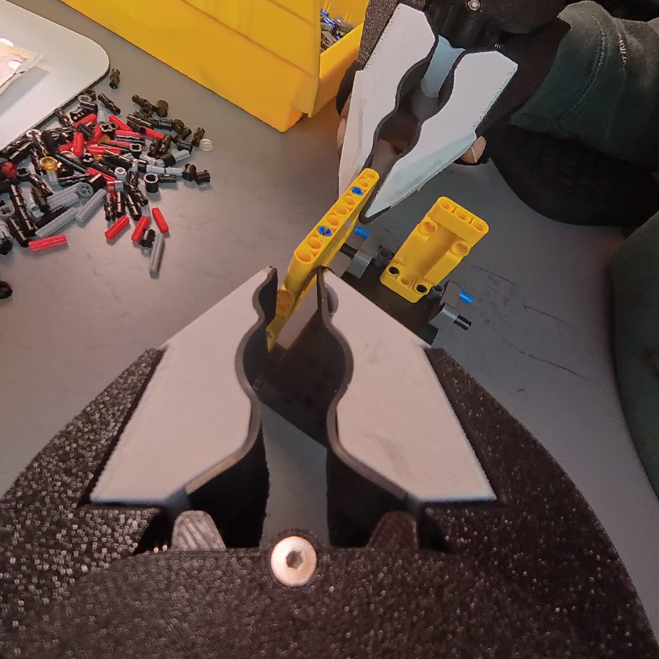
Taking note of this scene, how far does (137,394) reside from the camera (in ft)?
0.266

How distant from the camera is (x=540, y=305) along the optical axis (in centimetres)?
27.0

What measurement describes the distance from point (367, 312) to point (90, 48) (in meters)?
0.295

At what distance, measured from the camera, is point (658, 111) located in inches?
11.90

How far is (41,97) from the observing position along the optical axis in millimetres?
218

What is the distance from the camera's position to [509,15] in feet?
0.599

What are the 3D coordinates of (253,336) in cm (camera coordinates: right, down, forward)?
(-2.0, 0.1, 10.0)

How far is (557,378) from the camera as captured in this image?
0.800 feet

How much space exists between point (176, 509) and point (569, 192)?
0.354 m

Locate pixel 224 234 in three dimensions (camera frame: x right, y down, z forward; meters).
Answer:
(-0.062, -0.056, 0.219)

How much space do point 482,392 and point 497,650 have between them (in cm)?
4.9

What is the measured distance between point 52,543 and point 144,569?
0.057 ft

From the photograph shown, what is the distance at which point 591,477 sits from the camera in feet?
0.719

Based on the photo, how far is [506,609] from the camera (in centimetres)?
5.1

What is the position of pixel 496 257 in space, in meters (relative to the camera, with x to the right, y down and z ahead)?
(0.115, -0.052, 0.280)

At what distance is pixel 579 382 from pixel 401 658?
247 millimetres

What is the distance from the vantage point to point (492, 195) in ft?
1.030

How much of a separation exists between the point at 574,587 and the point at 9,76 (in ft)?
1.083
